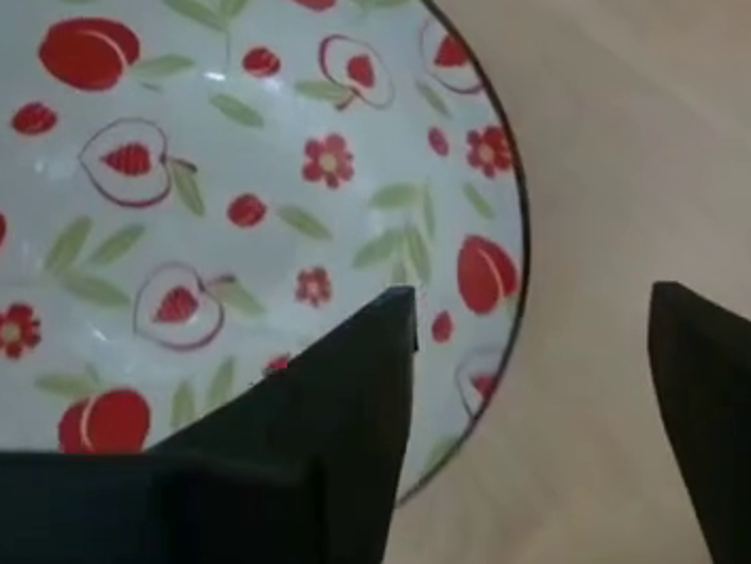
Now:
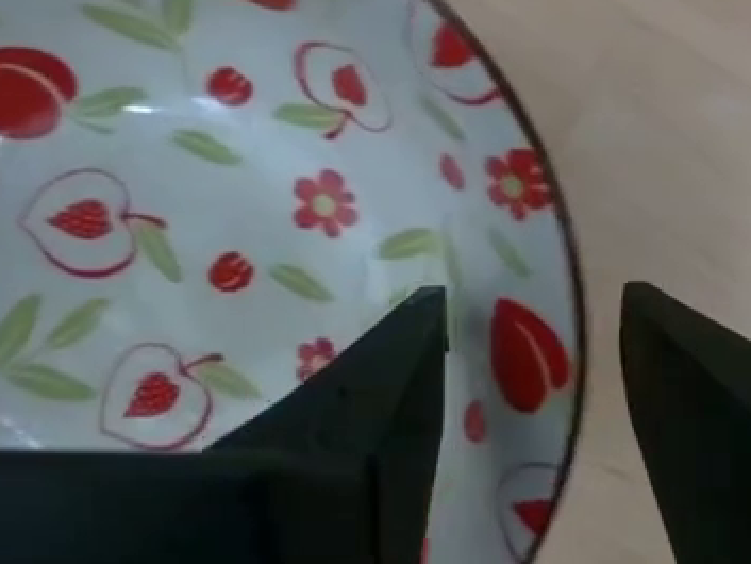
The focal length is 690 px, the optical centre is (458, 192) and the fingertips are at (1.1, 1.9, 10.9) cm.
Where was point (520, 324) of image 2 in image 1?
[482, 251]
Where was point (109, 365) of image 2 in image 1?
[142, 278]
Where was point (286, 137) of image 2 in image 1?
[302, 105]
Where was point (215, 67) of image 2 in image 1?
[253, 46]
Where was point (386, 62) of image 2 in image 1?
[397, 58]
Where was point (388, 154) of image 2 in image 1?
[386, 124]
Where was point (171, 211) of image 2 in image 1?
[202, 158]
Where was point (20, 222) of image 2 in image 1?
[79, 157]
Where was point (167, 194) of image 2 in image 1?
[200, 144]
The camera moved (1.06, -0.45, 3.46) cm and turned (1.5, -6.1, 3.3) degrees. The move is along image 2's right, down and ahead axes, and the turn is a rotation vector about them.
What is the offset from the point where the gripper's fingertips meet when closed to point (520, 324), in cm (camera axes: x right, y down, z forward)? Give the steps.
Same point in image 1: (482, 251)
Lens distortion: small
With the camera's turn undone = (482, 251) rotated by (-1.5, 6.1, -3.3) degrees = (560, 266)
Shift in y = 266 - 324 = -58 px
Pixels from centre = 266 - 192 = 74 px
Depth = (focal length * move down - pixels from centre * move ahead) / shift = (690 * (-0.45) - 74 * 3.46) / (-58) = (-310.5 - 256.04) / (-58) = -566.54 / (-58) = 9.8 cm
Right of the camera = (x - centre x) * depth / focal length = (520 - 458) * 9.8 / 690 = 0.9 cm
Down from the camera = (y - centre y) * depth / focal length = (324 - 192) * 9.8 / 690 = 1.9 cm
From the fingertips = (right, down, depth) - fingertips = (0.9, 1.9, 9.8) - (1.1, 1.9, 10.9) = (-0.2, 0.0, -1.1) cm
Between the fingers? yes
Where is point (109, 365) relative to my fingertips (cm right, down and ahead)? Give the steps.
Same point in image 1: (142, 278)
Lens distortion: small
With the camera's turn undone = (142, 278) rotated by (-1.5, 6.1, -3.3) degrees = (232, 308)
Shift in x = 232 - 109 = 123 px
Pixels from centre = 232 - 458 = -226 px
Depth = (focal length * move right - pixels from centre * move ahead) / shift = (690 * 1.06 - (-226) * 3.46) / 123 = (731.4 - (-781.96)) / 123 = 1513.36 / 123 = 12.3 cm
Right of the camera = (x - centre x) * depth / focal length = (109 - 458) * 12.3 / 690 = -6.2 cm
Down from the camera = (y - centre y) * depth / focal length = (365 - 192) * 12.3 / 690 = 3.1 cm
From the fingertips = (right, down, depth) - fingertips = (-6.2, 3.1, 12.3) - (1.1, 1.9, 10.9) = (-7.3, 1.2, 1.4) cm
Between the fingers? no
